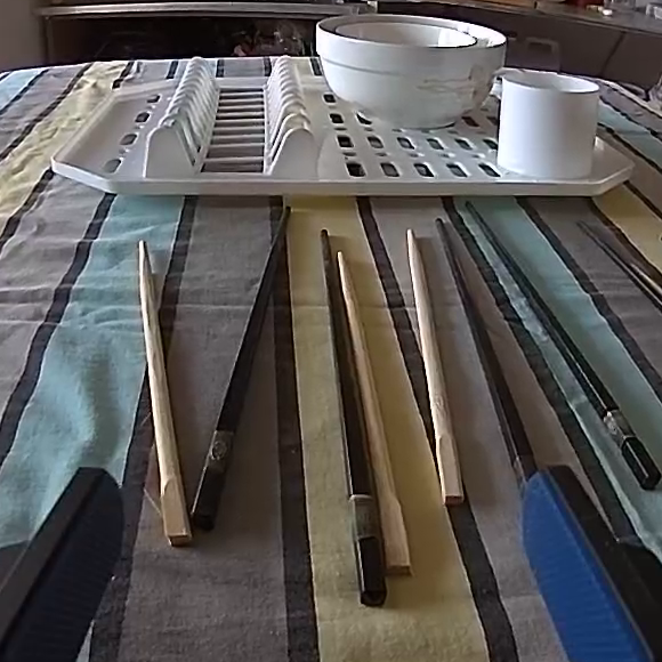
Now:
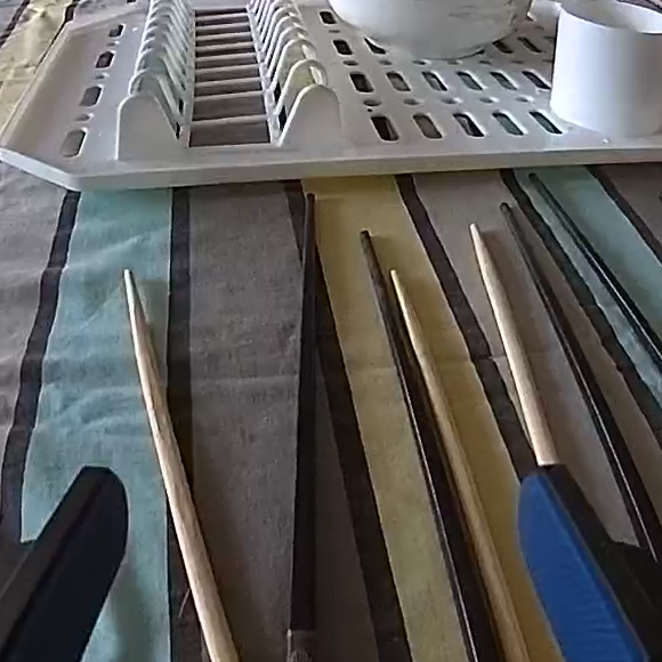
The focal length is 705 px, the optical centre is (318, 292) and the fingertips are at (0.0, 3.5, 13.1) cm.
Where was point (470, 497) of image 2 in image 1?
[367, 381]
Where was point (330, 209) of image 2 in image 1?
[301, 217]
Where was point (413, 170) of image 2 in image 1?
[371, 193]
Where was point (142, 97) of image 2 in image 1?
[167, 136]
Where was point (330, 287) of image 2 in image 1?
[290, 259]
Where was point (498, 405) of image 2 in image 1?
[402, 333]
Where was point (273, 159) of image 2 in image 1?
[262, 180]
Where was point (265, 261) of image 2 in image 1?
[245, 244]
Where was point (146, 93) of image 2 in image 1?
[171, 133]
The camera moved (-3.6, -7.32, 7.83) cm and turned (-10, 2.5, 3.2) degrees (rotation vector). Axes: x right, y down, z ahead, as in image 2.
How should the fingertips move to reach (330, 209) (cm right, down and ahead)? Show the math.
Match in image 1: (301, 217)
Lens distortion: small
With the camera's turn undone = (301, 217) rotated by (10, -2.5, -3.2) degrees = (261, 91)
Parallax in y = 91 - 209 = -118 px
Pixels from centre = 91 - 292 = -201 px
Depth = (focal length · move down - pixels from centre · move ahead) / parallax = (705 · (-7.32) - (-201) · 7.83) / (-118) = (-5160.6 - (-1573.83)) / (-118) = -3586.77 / (-118) = 30.4 cm
Right of the camera = (x - centre x) · depth / focal length = (330 - 318) · 30.4 / 705 = 0.5 cm
Down from the camera = (y - centre y) · depth / focal length = (209 - 292) · 30.4 / 705 = -3.6 cm
Offset = (right, down, depth) - fingertips = (0.5, -3.6, 30.4) - (0.0, 3.5, 13.1) = (0.5, -7.1, 17.3) cm
Between the fingers? no
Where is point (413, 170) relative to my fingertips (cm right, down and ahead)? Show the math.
Match in image 1: (371, 193)
Lens distortion: small
With the camera's turn undone = (371, 193) rotated by (10, -2.5, -3.2) degrees = (332, 61)
Parallax in y = 61 - 170 = -109 px
Pixels from centre = 61 - 292 = -231 px
Depth = (focal length · move down - pixels from centre · move ahead) / parallax = (705 · (-7.32) - (-231) · 7.83) / (-109) = (-5160.6 - (-1808.73)) / (-109) = -3351.87 / (-109) = 30.8 cm
Right of the camera = (x - centre x) · depth / focal length = (413 - 318) · 30.8 / 705 = 4.2 cm
Down from the camera = (y - centre y) · depth / focal length = (170 - 292) · 30.8 / 705 = -5.3 cm
Offset = (right, down, depth) - fingertips = (4.2, -5.3, 30.8) - (0.0, 3.5, 13.1) = (4.2, -8.8, 17.7) cm
Between the fingers? no
